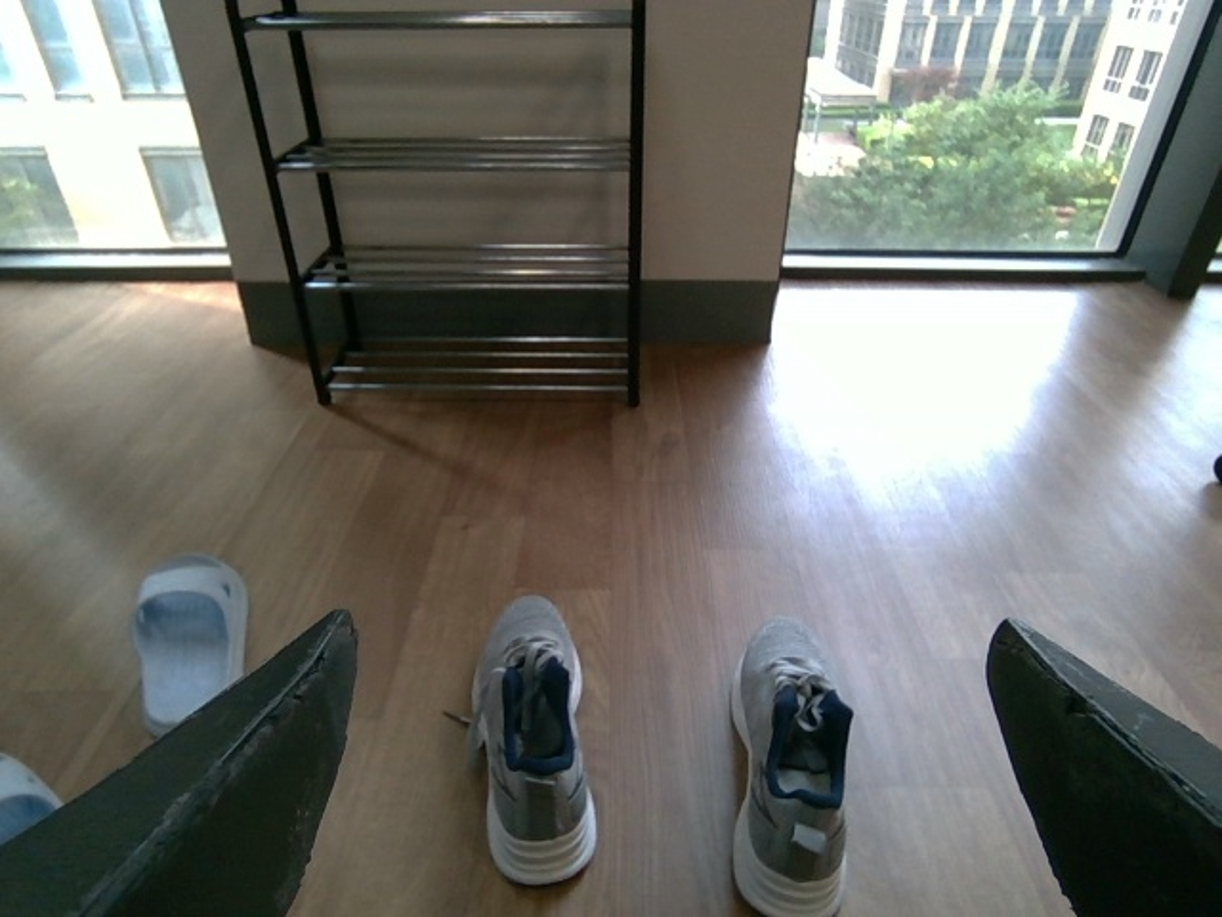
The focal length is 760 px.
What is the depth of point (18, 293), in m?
1.622
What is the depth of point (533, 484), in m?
1.008
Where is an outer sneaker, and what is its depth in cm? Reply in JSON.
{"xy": [791, 717], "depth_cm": 54.4}
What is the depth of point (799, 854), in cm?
51.9
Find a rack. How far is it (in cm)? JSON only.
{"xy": [545, 362], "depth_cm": 132.6}
